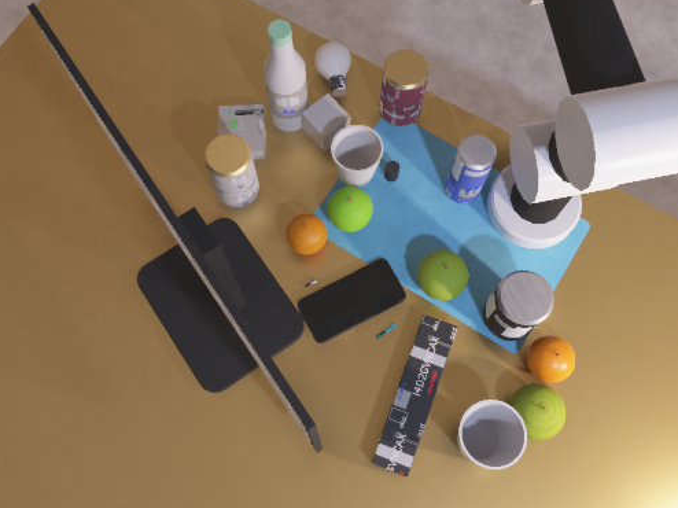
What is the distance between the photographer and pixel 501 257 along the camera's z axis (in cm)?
111.7

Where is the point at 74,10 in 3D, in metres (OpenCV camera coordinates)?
(-0.446, -0.411, 1.248)

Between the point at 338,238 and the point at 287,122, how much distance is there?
0.196 m

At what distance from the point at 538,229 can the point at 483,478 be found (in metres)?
0.355

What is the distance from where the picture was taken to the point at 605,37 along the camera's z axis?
0.842 meters

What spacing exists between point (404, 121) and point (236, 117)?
0.259 metres

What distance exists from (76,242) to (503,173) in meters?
0.645

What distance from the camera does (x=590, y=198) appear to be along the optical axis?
3.761ft

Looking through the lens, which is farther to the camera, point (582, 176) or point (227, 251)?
point (227, 251)

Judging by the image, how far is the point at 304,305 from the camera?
1085mm

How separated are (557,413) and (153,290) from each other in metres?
0.582

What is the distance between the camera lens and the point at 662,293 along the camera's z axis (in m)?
1.101

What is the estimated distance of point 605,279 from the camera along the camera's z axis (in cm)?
110.7

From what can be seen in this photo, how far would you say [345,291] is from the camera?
109.1 cm

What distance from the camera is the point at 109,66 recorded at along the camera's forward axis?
121.5 centimetres

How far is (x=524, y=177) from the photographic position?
3.190 feet

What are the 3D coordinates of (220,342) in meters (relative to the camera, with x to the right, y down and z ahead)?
(-0.168, 0.125, 1.066)

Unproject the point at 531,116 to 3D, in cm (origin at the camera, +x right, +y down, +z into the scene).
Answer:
(55.1, -39.4, 215.1)

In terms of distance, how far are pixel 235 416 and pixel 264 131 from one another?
42.9 cm
